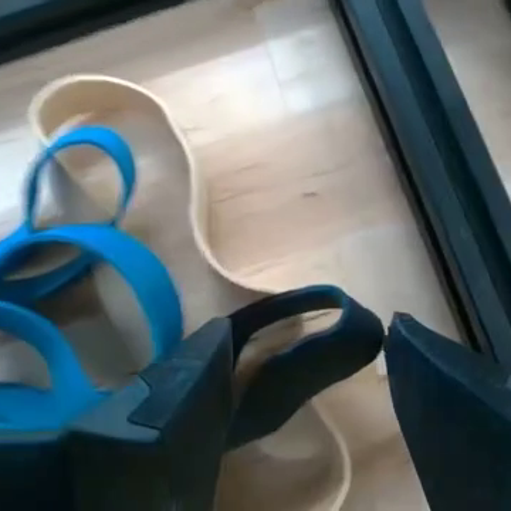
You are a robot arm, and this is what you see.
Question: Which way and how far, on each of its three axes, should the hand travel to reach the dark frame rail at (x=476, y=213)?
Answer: 4.7 cm right, then 2.1 cm up, then 3.0 cm forward

